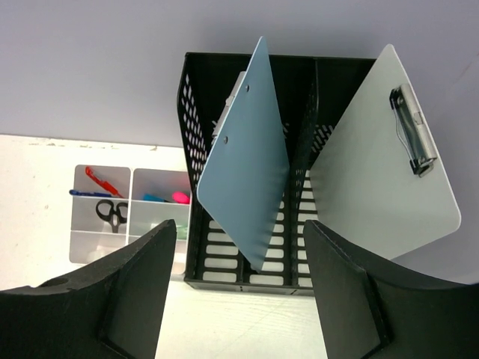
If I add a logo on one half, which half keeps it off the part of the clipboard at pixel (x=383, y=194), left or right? left
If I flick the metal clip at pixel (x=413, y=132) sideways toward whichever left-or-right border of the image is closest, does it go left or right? right
